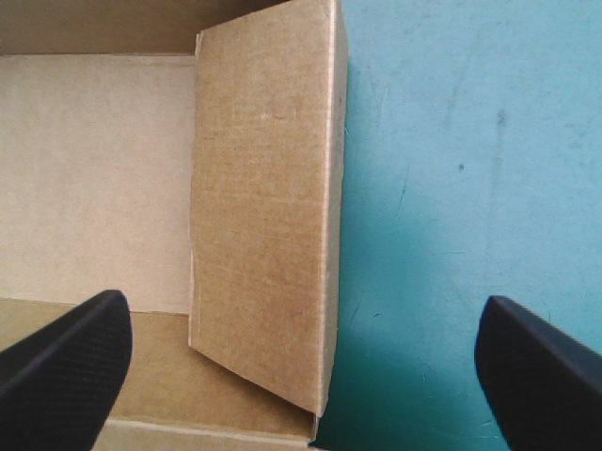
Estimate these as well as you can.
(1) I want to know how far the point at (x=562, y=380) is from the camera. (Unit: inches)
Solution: 3.4 inches or so.
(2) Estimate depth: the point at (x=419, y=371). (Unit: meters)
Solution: Approximately 0.294 meters.
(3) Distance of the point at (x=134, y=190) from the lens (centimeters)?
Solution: I'd say 31.9 centimeters.
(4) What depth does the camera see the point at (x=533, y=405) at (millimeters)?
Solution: Roughly 97 millimeters from the viewpoint.
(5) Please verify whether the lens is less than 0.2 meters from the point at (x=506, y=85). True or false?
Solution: False.
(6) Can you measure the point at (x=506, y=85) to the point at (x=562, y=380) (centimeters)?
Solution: Approximately 23.9 centimeters.
